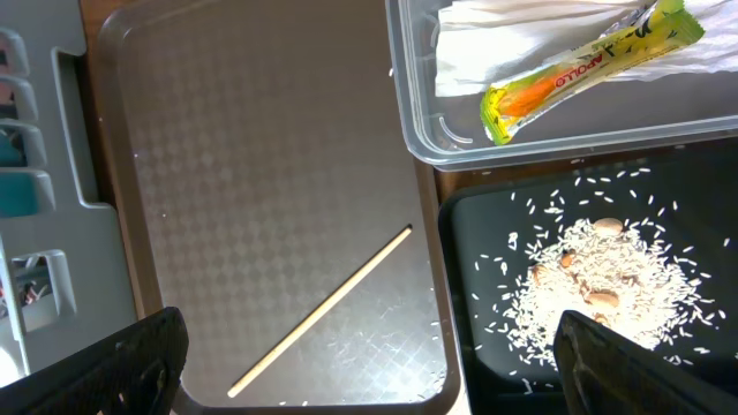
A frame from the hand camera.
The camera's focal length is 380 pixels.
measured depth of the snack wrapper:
0.225 m.
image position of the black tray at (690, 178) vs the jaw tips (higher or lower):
Higher.
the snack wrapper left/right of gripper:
Right.
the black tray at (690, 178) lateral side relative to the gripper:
Right.
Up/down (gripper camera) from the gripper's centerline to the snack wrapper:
Up.
